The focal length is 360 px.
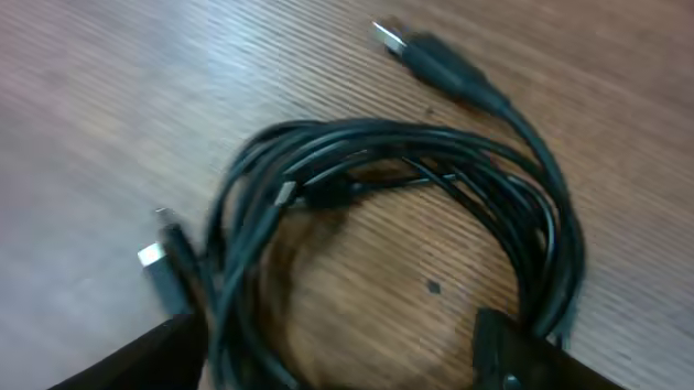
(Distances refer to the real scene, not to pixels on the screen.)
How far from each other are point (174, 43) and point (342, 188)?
3.53 inches

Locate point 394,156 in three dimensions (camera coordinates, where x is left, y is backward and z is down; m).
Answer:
(-0.016, -0.121, -0.013)

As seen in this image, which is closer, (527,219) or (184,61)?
(527,219)

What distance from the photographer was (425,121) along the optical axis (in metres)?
0.127

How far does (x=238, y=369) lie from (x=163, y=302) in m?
0.042

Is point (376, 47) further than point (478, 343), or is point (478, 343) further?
point (376, 47)

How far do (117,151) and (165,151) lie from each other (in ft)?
0.073

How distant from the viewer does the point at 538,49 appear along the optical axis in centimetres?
12.1

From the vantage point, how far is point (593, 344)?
0.121 m

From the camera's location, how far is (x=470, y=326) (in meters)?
0.127

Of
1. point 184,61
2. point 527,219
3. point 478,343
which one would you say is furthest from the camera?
point 184,61

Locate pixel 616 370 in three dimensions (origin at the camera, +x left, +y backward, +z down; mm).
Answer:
(-91, -120, 59)

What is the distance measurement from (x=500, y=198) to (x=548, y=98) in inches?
1.49

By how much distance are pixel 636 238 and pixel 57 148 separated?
0.224 metres

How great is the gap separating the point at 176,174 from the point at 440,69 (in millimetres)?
107

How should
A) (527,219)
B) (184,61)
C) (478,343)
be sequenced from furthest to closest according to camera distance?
(184,61) → (527,219) → (478,343)

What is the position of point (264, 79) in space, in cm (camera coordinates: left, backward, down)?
(3.1, -13.6, -4.4)

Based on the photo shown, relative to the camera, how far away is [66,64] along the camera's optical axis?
0.149 metres

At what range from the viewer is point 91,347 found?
0.151 meters

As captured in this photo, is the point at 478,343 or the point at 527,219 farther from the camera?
the point at 527,219

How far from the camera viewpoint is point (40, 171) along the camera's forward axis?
0.152 metres

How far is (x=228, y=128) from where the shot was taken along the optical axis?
0.454 feet

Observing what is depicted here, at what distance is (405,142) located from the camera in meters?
0.117
